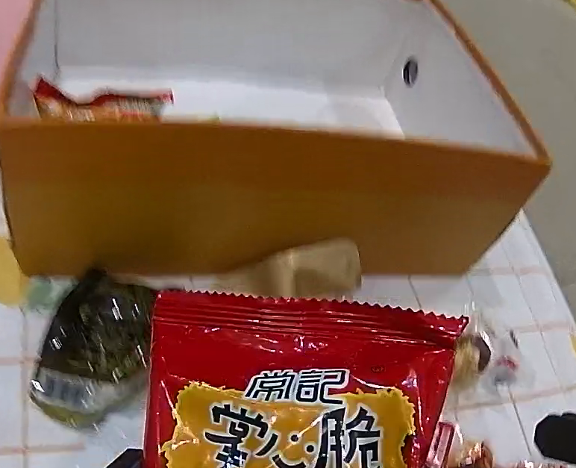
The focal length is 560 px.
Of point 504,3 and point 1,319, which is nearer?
point 1,319

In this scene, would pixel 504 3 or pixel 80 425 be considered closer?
pixel 80 425

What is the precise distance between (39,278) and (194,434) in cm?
20.4

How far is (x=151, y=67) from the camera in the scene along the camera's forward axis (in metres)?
0.427

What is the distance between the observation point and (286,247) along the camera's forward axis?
1.015 feet

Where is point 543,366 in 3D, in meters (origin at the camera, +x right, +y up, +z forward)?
(0.177, -0.085, 0.349)

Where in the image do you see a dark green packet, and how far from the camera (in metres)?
[89,352], 0.248 metres

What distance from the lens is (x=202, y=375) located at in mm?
128

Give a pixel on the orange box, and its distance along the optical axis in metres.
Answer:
[261, 202], 0.275 metres

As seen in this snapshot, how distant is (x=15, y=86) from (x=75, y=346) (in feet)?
0.429

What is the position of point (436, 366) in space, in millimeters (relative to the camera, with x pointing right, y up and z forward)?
(36, -31, 129)

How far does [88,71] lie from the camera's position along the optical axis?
41.2 centimetres

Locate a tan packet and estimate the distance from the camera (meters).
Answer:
(307, 269), 0.308 meters

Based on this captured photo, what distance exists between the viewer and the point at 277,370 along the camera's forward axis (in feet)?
0.422

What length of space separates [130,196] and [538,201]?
38.5 cm

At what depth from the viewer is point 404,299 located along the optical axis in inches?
13.74

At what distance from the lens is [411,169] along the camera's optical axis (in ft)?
0.908

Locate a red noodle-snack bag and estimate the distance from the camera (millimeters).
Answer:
(292, 449), 119 millimeters

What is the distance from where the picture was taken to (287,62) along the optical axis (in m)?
0.452

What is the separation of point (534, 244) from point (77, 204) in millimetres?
357

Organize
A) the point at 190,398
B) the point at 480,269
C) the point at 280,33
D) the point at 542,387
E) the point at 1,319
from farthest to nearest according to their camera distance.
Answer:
the point at 280,33
the point at 480,269
the point at 542,387
the point at 1,319
the point at 190,398
